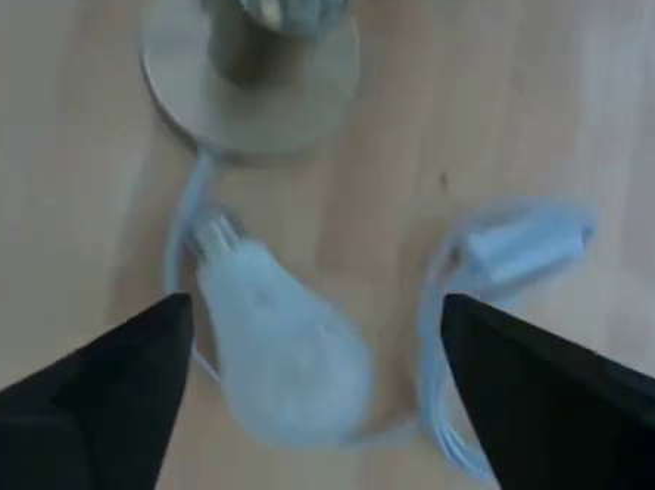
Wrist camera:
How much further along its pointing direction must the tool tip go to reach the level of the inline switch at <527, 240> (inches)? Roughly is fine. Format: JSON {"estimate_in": 5}
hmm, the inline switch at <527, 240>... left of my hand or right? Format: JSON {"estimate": "right"}
